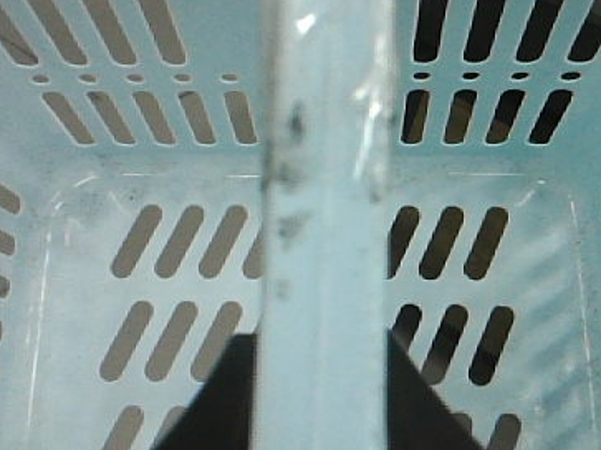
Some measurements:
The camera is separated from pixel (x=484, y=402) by 31 cm.
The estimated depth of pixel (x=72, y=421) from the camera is 32 cm.
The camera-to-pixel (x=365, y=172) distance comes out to 9 cm.
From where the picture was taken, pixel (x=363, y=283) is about 9 cm away.
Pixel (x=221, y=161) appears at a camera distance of 35 cm.
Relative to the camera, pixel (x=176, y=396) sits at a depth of 32 cm.
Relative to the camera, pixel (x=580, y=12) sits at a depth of 24 cm.
